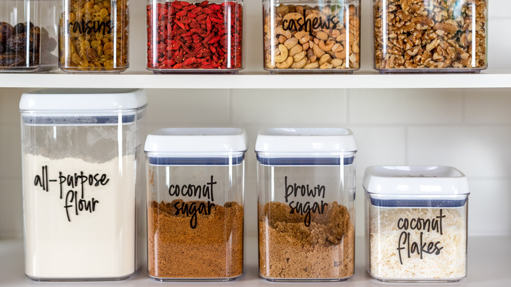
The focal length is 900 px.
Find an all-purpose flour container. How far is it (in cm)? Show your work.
Pixel: (80, 182)
Edges: (77, 279), (84, 90)
Size in pixels = √((84 − 77)² + (279 − 90)²) = 189 px
Physical size ≈ 23.1 cm
Depth = focal length × physical size ÷ size in pixels = 900 × 23.1 ÷ 189 = 110.0 cm
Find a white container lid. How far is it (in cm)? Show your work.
Pixel: (82, 100)
Edges: (19, 101), (147, 99)
Size in pixels = √((147 − 19)² + (101 − 99)²) = 128 px
Physical size ≈ 15.4 cm
Depth = focal length × physical size ÷ size in pixels = 900 × 15.4 ÷ 128 = 108.3 cm
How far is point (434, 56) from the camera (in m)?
1.09
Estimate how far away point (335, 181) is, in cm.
111.0
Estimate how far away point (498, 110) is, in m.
1.31
